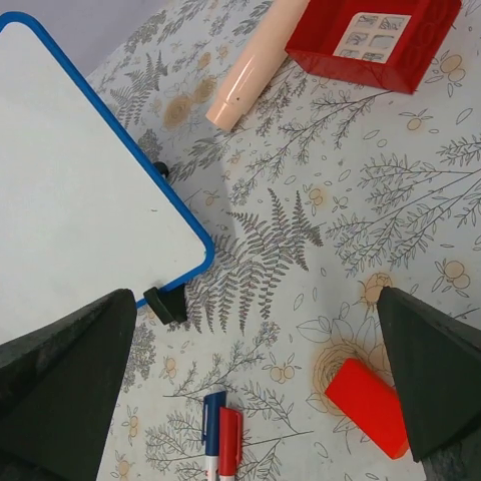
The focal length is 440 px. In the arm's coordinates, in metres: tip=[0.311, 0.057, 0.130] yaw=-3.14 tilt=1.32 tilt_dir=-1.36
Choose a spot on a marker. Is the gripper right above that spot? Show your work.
Marker: at (214, 400)
Going straight down, the gripper lands at: (399, 341)
Error right in the picture ≈ -0.131 m
Error up in the picture ≈ -0.030 m
Picture right, in the arm's axes = (cos(yaw), sin(yaw)) = (cos(-3.14), sin(-3.14)) = (-1.000, -0.002)
Picture up, in the arm's axes = (-sin(yaw), cos(yaw)) = (0.002, -1.000)
Move = error right × picture right + error up × picture up = -0.131 × (-1.000, -0.002) + (-0.030) × (0.002, -1.000) = (0.131, 0.030) m
Target = tip + move = (0.311, 0.057) + (0.131, 0.030) = (0.442, 0.087) m
Length of the move = √(0.131² + 0.030²) = 0.134 m
Lined up (within 0.02 m)? 0.134 ≥ 0.02, so no
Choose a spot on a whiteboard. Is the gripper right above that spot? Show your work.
Whiteboard: at (28, 210)
Going straight down, the gripper lands at: (399, 341)
Error right in the picture ≈ -0.246 m
Error up in the picture ≈ 0.111 m
Picture right, in the arm's axes = (cos(yaw), sin(yaw)) = (cos(-3.14), sin(-3.14)) = (-1.000, -0.002)
Picture up, in the arm's axes = (-sin(yaw), cos(yaw)) = (0.002, -1.000)
Move = error right × picture right + error up × picture up = -0.246 × (-1.000, -0.002) + 0.111 × (0.002, -1.000) = (0.246, -0.111) m
Target = tip + move = (0.311, 0.057) + (0.246, -0.111) = (0.557, -0.054) m
Length of the move = √(0.246² + (-0.111)²) = 0.270 m
Lined up (within 0.02 m)? 0.270 ≥ 0.02, so no
